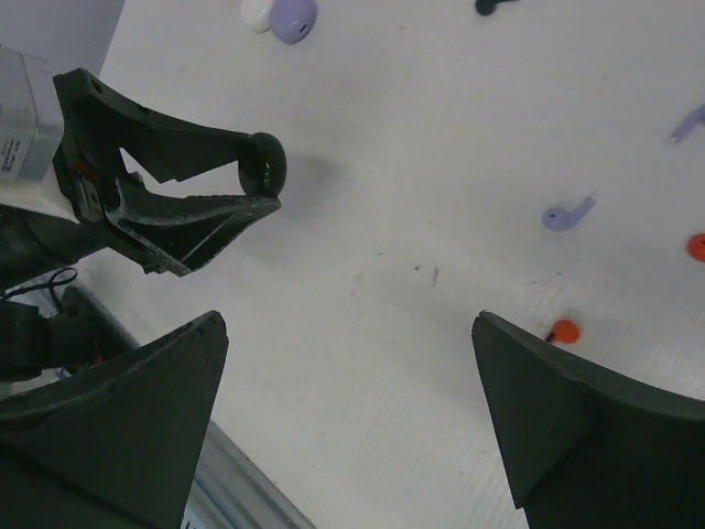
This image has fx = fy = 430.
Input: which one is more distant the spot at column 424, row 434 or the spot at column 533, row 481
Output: the spot at column 424, row 434
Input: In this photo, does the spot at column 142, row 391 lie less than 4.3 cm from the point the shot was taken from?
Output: no
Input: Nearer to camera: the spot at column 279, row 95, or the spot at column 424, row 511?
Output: the spot at column 424, row 511
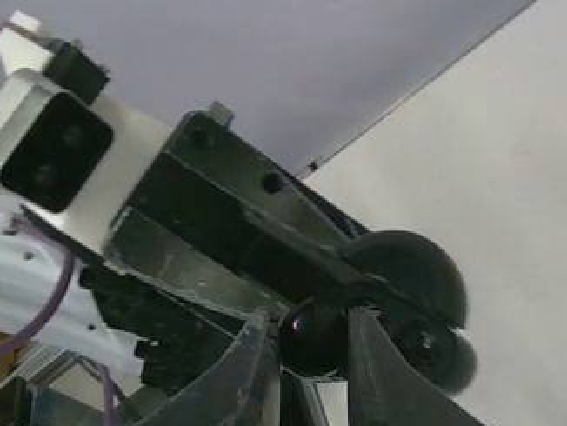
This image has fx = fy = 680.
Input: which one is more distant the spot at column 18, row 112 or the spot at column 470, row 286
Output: the spot at column 470, row 286
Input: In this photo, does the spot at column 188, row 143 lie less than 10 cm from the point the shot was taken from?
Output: no
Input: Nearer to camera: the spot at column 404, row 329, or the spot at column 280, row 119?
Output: the spot at column 404, row 329
